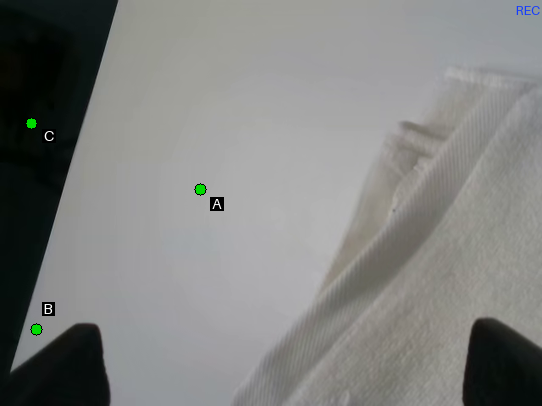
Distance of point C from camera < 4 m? Yes
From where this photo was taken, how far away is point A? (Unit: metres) Estimated at 0.386 m.
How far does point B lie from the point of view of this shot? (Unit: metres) Close to 0.593 m.
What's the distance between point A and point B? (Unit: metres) Roughly 0.336 m in a straight line.
